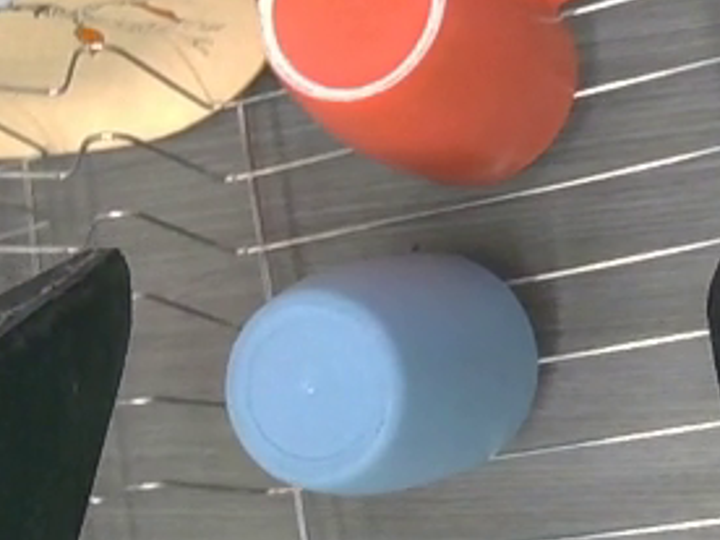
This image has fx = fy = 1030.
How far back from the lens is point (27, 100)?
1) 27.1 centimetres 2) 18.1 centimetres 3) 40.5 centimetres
3) 40.5 centimetres
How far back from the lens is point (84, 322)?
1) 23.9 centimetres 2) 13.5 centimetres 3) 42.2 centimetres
2) 13.5 centimetres
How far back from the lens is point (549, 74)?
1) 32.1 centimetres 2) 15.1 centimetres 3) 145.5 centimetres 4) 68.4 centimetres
1) 32.1 centimetres
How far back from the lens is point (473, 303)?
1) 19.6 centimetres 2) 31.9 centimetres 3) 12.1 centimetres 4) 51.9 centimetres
2) 31.9 centimetres
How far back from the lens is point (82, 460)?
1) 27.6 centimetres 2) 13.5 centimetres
2) 13.5 centimetres
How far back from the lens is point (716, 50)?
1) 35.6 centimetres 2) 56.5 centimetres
1) 35.6 centimetres
